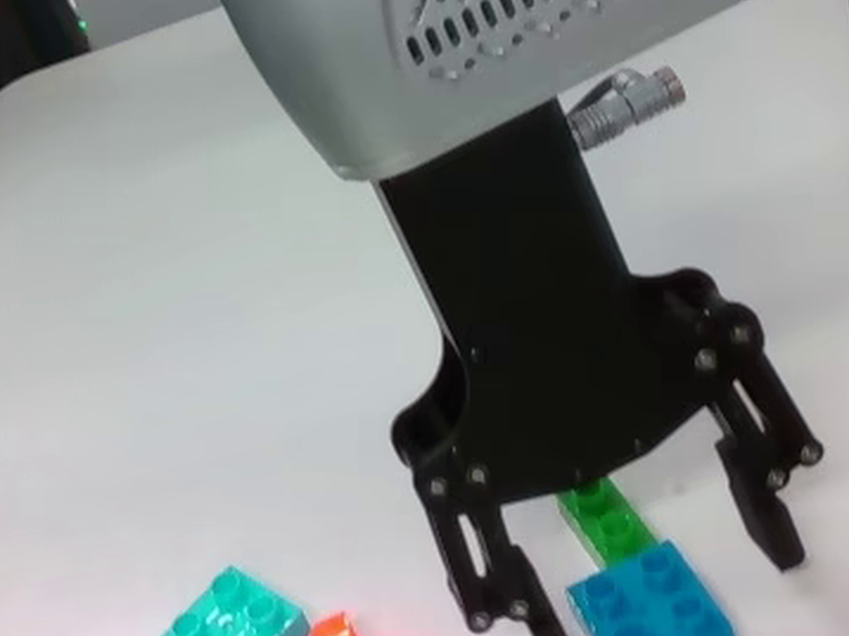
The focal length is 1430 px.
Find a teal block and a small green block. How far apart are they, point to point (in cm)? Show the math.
Teal block: pixel (228, 634), depth ≈ 39.5 cm
Small green block: pixel (608, 511), depth ≈ 38.7 cm
Gap in the image plane ≈ 10.8 cm
Depth gap = 39.5 - 38.7 = 0.8 cm
Straight-line distance = √(gap in the image plane² + depth gap²) = √(10.8² + 0.8²) = 10.8 cm
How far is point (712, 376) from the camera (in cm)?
30.4
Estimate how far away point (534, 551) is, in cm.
39.8
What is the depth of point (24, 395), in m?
0.521
